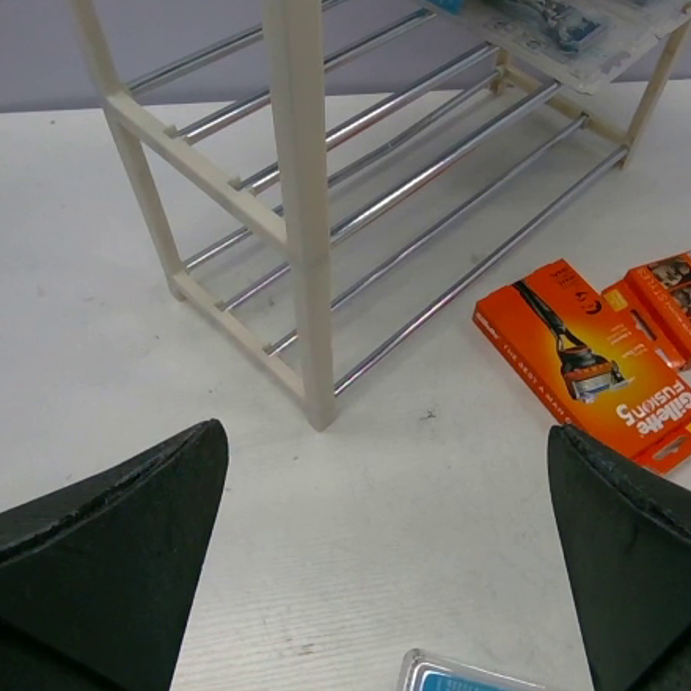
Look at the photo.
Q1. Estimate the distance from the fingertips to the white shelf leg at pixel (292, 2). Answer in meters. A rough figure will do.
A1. 0.15m

